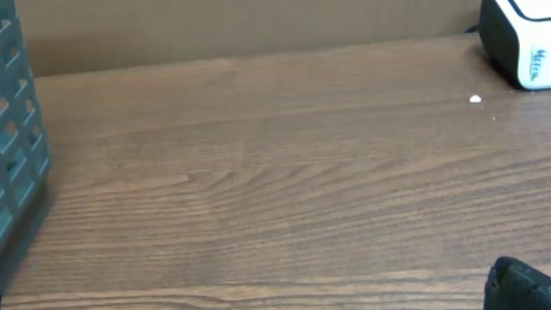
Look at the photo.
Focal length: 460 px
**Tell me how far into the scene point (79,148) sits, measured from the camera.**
The estimated depth of point (79,148) from the camera is 45.8 cm.

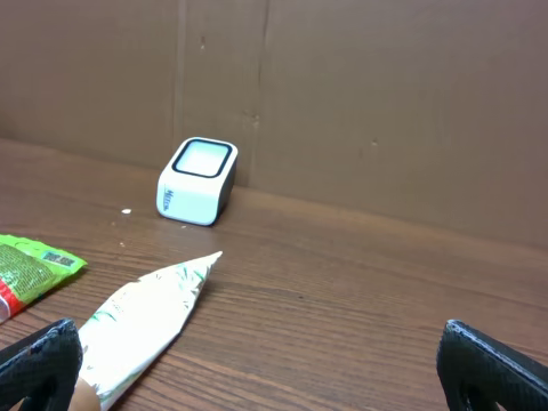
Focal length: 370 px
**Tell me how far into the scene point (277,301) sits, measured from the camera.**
The estimated depth of point (277,301) from the camera is 39.5 cm.

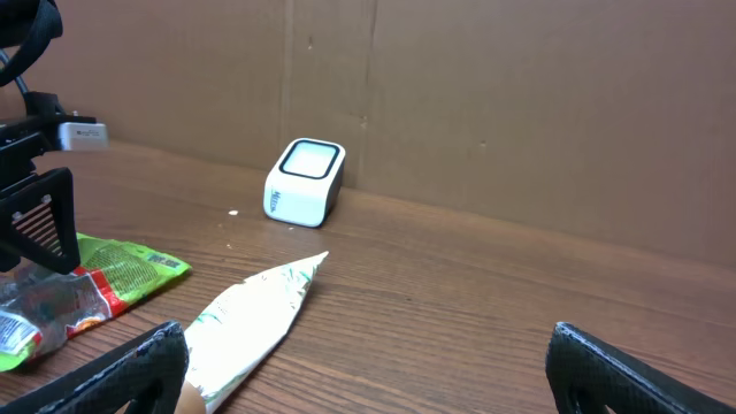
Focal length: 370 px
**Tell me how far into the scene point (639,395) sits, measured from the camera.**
The estimated depth of point (639,395) from the camera is 6.4 cm.

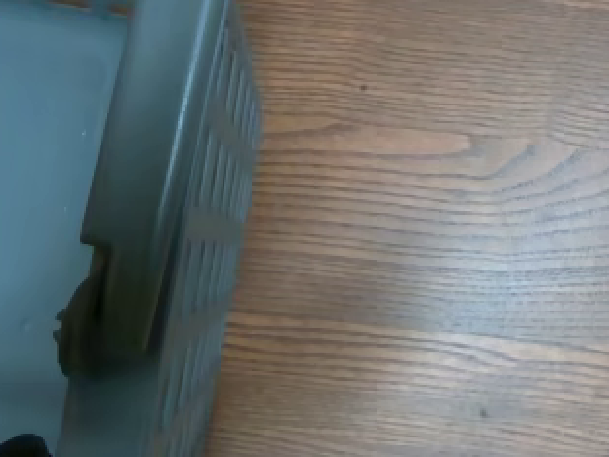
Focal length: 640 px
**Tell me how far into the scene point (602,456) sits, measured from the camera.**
The estimated depth of point (602,456) from the camera is 36.6 cm.

